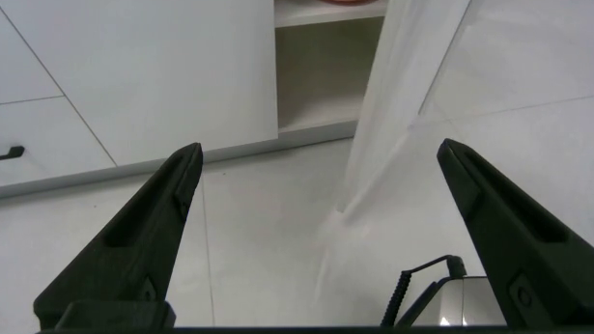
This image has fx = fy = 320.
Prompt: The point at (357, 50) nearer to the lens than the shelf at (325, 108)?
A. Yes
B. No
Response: B

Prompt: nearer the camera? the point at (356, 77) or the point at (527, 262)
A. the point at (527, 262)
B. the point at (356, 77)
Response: A

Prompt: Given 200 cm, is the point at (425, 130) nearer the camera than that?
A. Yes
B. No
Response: A

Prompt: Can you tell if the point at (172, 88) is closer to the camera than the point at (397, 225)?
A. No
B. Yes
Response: B

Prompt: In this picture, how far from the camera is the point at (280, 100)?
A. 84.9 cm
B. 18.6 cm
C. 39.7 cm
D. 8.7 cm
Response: A

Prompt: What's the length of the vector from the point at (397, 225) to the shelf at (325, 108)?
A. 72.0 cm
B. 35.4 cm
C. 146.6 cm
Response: B

